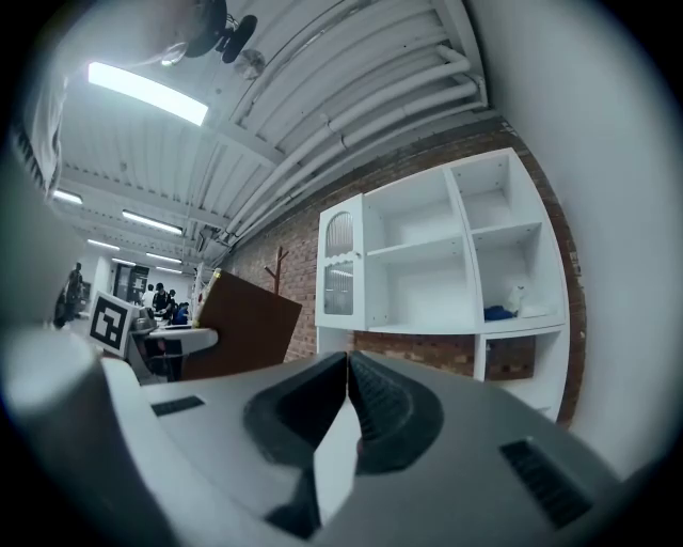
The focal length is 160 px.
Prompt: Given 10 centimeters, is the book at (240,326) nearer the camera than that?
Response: no

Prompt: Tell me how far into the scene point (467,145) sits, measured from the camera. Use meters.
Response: approx. 0.74 meters

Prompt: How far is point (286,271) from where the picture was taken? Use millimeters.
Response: approx. 1631 millimeters

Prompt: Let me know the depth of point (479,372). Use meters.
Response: approx. 0.38 meters

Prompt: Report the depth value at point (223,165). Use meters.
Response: approx. 1.45 meters

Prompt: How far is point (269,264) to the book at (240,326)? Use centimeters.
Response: approx. 189 centimeters

